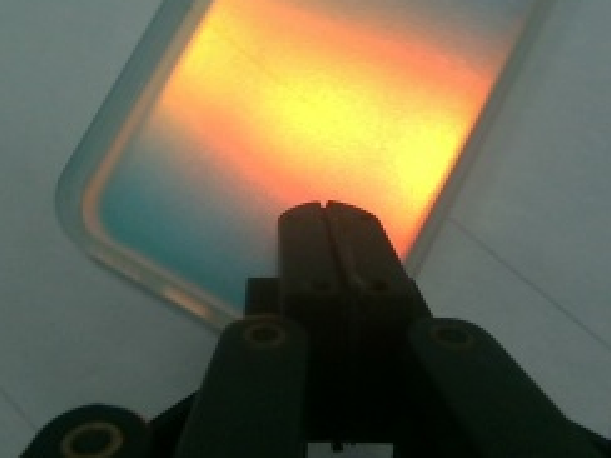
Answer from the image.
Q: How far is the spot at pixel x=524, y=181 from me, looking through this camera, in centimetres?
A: 11.4 centimetres or so.
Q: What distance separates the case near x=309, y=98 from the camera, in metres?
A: Estimated at 0.120 metres.
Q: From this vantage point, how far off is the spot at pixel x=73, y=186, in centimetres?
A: Approximately 12.3 centimetres.
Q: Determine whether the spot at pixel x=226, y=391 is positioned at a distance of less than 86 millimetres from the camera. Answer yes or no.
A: yes
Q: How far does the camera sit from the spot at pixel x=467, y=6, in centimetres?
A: I'd estimate 12.1 centimetres.
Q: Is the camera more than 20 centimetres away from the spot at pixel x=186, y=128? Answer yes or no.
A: no
